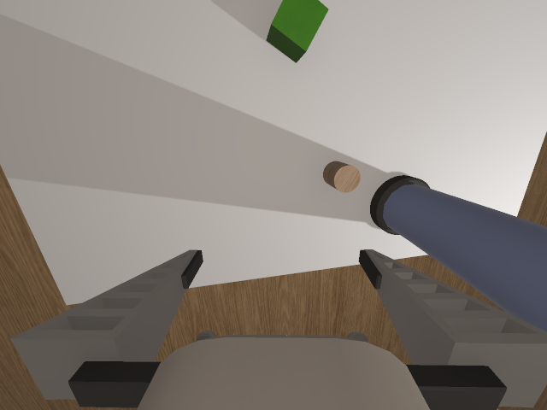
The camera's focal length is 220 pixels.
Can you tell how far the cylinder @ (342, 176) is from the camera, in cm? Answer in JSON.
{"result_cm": 27.0}

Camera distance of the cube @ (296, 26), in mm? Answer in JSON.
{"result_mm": 210}

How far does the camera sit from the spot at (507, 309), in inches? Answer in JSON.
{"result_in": 6.6}

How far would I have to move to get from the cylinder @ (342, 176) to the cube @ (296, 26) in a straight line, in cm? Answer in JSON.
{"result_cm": 16.1}

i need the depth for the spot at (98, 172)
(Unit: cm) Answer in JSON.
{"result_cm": 26.3}

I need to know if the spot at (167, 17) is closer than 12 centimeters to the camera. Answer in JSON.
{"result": false}

